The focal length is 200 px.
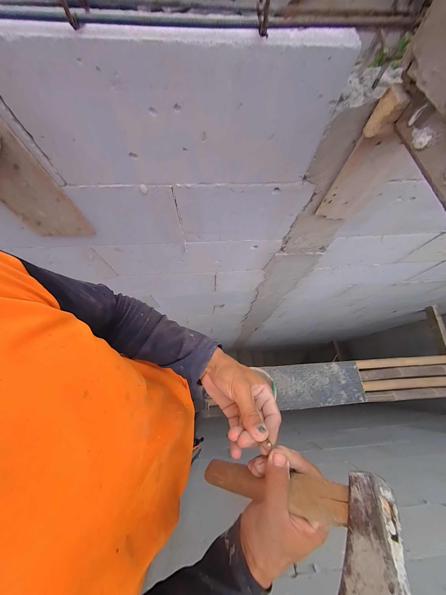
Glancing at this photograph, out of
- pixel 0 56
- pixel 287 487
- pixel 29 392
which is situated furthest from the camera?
pixel 0 56

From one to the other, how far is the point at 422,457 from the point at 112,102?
1.934m

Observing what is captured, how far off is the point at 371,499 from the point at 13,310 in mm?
315

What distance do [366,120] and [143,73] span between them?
1.150 feet

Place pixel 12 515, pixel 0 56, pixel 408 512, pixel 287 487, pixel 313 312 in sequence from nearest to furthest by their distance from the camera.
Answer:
pixel 12 515 → pixel 287 487 → pixel 0 56 → pixel 408 512 → pixel 313 312

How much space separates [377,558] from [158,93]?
1.783ft

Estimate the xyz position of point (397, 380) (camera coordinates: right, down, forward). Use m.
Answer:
(1.213, 0.575, 1.403)

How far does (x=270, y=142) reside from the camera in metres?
0.364

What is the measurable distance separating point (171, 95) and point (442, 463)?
1.852 meters

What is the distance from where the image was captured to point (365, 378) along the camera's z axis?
136.4cm

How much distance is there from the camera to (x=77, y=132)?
0.335m

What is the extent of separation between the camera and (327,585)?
0.481 metres

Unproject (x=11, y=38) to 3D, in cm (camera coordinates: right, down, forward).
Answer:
(-25.9, -31.8, 24.8)

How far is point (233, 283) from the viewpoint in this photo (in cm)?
93.0

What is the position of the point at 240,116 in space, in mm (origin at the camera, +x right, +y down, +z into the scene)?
(28, -291, 324)

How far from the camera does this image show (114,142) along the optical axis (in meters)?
0.353

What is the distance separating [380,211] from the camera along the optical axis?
54.8cm

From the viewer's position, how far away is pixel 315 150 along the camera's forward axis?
1.256ft

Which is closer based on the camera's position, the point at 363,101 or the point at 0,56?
the point at 0,56

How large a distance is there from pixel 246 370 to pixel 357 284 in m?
1.023

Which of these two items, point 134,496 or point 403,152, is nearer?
point 134,496

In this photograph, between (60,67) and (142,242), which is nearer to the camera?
(60,67)

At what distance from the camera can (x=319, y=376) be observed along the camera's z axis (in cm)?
135.5
